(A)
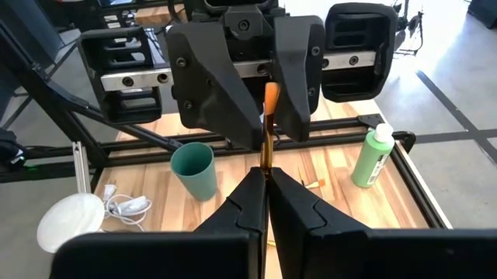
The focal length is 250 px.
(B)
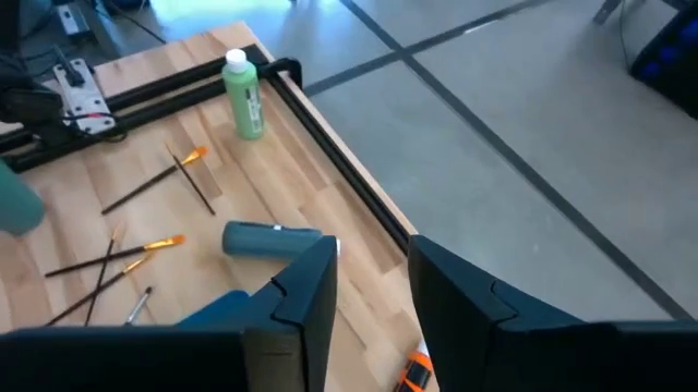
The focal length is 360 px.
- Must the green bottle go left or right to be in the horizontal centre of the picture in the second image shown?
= right
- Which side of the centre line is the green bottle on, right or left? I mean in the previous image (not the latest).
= right
